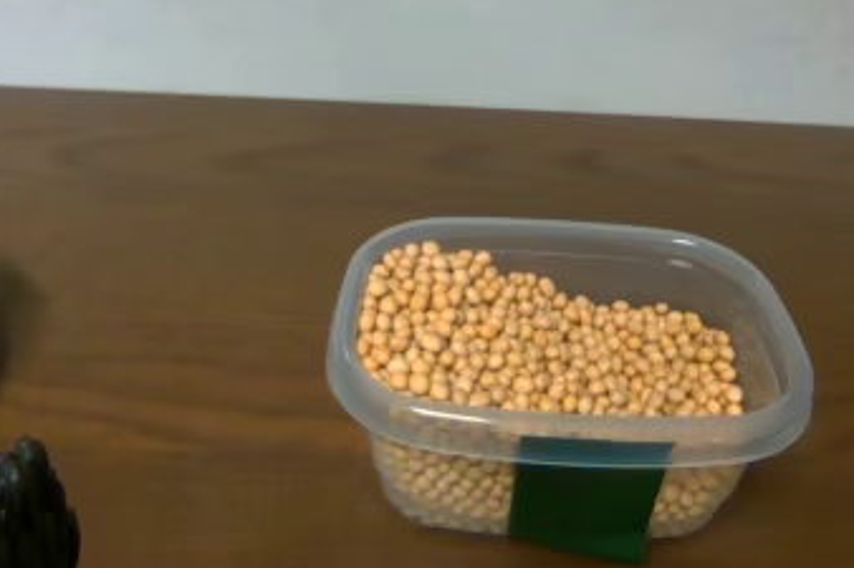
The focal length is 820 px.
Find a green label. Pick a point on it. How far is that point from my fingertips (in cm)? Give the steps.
Where the fingertips would meet: pixel (460, 536), depth ≈ 9.5 cm
Green label: pixel (579, 508), depth ≈ 27.1 cm
Ahead = object depth - fingertip depth = 27.1 - 9.5 = 17.6 cm
Right of the fingertips ≈ 3.9 cm
Down from the fingertips ≈ 5.6 cm
Total distance = sqrt(ahead^2 + right^2 + down^2) = sqrt(17.6^2 + 3.9^2 + 5.6^2) = 18.9 cm
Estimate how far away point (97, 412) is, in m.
0.332
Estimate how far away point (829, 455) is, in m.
0.339
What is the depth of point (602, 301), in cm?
33.7
